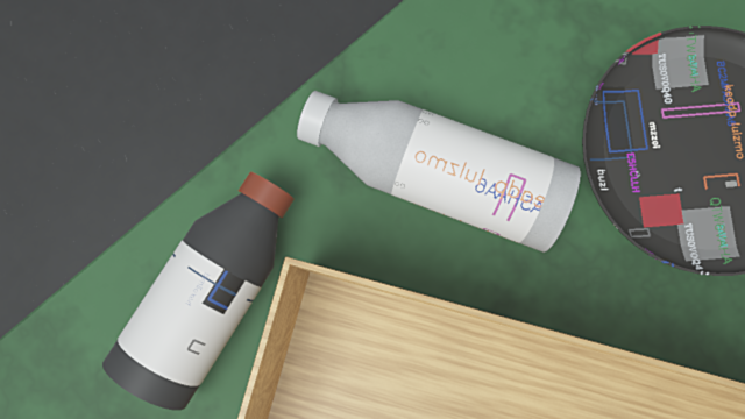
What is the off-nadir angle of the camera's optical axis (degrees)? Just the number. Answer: 8
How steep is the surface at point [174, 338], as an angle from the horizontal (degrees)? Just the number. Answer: 13
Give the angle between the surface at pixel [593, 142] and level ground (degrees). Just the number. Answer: 23
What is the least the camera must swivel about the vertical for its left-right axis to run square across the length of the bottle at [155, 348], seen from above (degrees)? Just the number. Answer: 36
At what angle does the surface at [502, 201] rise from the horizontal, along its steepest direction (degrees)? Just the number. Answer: 30
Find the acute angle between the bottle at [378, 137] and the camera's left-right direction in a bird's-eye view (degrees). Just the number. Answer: 21
